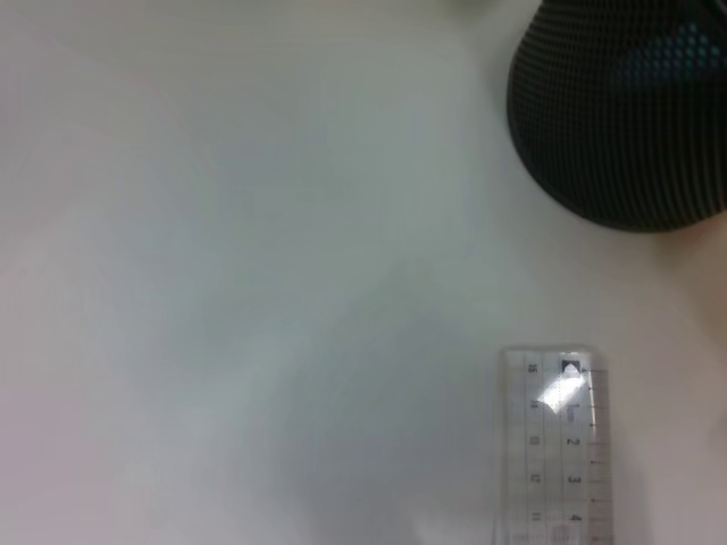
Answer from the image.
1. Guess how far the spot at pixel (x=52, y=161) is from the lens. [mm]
203 millimeters
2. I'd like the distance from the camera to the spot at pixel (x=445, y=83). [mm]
208 millimeters
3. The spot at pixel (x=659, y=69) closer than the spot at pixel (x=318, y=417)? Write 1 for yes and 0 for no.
1
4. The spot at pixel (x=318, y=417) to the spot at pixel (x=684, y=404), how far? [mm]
104 millimeters
